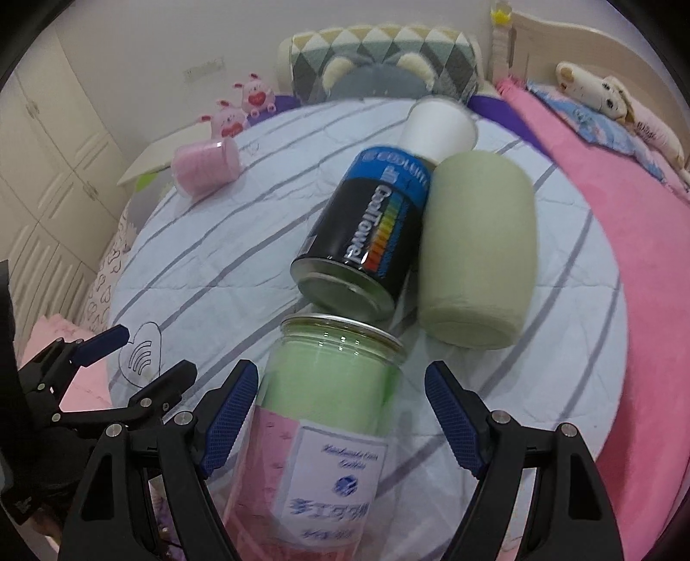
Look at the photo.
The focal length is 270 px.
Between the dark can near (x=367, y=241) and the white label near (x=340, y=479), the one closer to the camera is the white label.
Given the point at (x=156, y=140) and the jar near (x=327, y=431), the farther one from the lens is the point at (x=156, y=140).
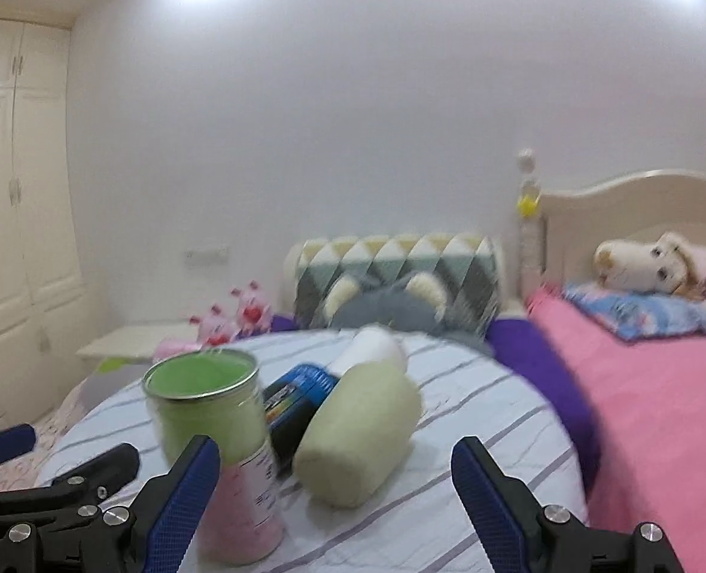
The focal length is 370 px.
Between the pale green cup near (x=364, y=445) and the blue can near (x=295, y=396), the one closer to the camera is the pale green cup.
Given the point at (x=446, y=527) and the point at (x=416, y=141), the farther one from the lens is the point at (x=416, y=141).
